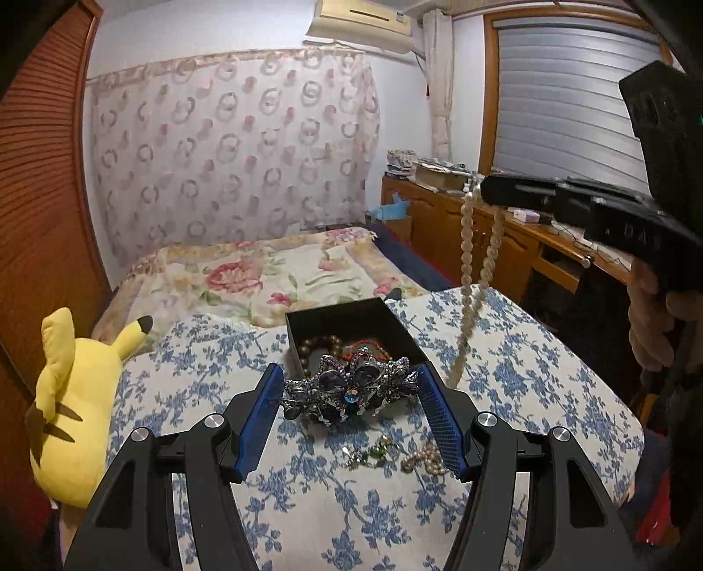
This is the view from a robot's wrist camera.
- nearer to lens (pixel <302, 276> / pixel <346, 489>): Pixel <346, 489>.
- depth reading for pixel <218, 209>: 1.8 m.
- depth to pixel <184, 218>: 1.7 m.
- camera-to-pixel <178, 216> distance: 1.7 m.
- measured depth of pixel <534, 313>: 1.4 m.
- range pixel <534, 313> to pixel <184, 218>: 2.5 m.
